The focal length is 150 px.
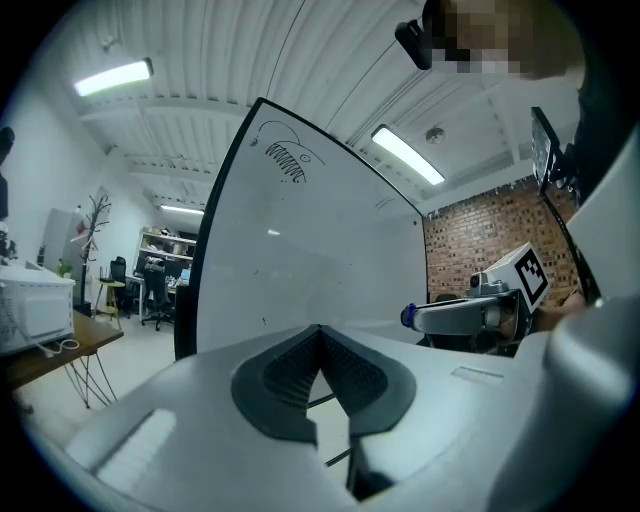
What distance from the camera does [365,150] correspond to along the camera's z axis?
5.748 ft

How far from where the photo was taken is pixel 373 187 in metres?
0.62

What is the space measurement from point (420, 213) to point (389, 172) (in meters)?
1.42

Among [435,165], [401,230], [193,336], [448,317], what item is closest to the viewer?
[448,317]

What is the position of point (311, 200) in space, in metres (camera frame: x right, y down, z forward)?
(-0.023, -0.148, 0.406)

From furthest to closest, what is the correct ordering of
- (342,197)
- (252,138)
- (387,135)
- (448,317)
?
(387,135), (342,197), (252,138), (448,317)

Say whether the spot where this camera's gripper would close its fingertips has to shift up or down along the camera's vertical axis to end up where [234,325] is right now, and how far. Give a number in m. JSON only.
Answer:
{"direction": "down", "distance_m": 0.088}

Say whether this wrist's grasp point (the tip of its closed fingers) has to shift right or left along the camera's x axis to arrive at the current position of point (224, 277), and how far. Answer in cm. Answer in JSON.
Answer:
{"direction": "left", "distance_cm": 19.1}

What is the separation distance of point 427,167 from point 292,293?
6.426 ft

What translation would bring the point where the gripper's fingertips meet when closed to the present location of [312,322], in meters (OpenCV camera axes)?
(-0.026, 0.120, 0.250)

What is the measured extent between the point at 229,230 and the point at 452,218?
9.186 ft

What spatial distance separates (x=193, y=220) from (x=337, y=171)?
443.4 cm

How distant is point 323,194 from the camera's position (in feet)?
1.43

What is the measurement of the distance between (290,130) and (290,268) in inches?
16.58

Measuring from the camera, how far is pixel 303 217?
15.14 inches

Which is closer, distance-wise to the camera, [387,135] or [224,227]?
[224,227]

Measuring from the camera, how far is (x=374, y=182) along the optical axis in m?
0.63

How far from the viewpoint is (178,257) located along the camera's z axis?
2.87 metres

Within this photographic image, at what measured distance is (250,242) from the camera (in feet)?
0.98

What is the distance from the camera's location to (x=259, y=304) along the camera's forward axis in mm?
294

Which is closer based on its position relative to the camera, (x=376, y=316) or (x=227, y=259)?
(x=227, y=259)

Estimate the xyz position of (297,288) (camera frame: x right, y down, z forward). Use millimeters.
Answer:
(-53, 83, 350)

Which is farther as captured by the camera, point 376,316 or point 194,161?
point 194,161

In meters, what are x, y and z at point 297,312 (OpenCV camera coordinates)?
(-0.053, 0.139, 0.341)

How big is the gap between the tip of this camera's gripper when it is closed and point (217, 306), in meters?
0.25

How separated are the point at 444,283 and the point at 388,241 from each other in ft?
6.82

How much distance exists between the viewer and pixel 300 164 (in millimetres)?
399
